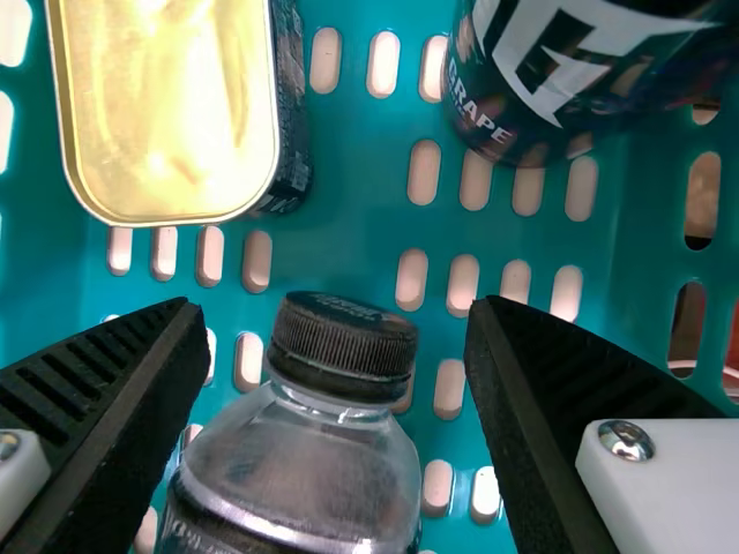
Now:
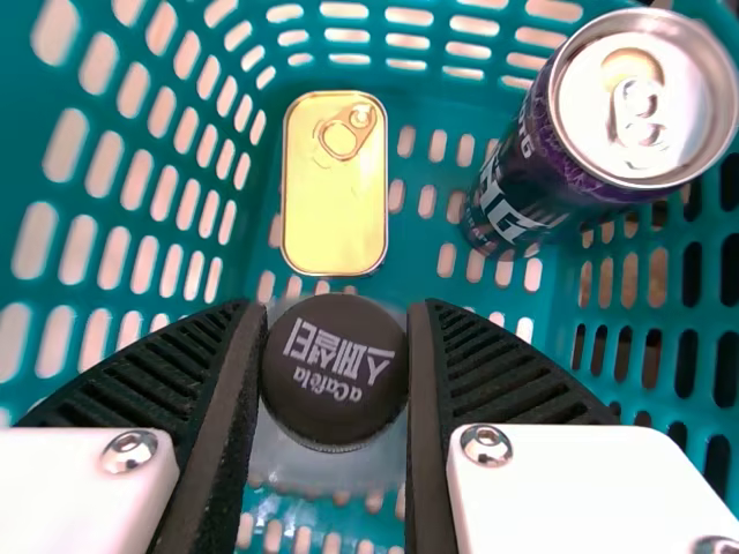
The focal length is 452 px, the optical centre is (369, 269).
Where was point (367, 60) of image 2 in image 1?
out of view
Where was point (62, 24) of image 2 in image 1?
out of view
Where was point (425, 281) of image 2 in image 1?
[388, 213]
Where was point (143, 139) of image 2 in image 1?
out of view
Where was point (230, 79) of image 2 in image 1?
out of view
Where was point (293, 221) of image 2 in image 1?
[85, 116]
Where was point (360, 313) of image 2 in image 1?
moved
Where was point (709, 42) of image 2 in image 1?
out of view
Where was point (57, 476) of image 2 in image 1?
out of view
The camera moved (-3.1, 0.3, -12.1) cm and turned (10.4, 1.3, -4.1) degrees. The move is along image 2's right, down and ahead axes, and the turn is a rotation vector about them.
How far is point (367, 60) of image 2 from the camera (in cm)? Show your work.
In image 1: out of view, so can't triangulate
Depth by eye: about 26.6 cm
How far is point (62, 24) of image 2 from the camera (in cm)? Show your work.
In image 1: out of view, so can't triangulate
Depth by eye: about 14.0 cm
